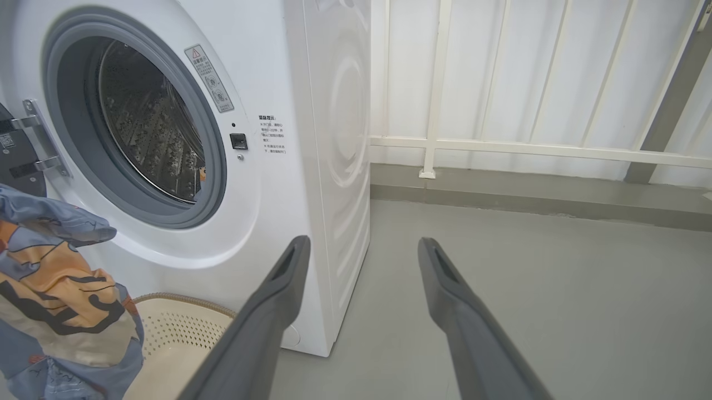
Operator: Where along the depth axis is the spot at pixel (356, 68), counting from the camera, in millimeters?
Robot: 502 mm
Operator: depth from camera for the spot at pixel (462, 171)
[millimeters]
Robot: 1189 mm
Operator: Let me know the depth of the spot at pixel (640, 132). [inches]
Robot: 36.0 in
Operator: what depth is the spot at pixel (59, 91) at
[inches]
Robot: 15.8 in
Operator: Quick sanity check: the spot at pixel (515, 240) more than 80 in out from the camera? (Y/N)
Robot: N
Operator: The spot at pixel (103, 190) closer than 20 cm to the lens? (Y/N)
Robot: N
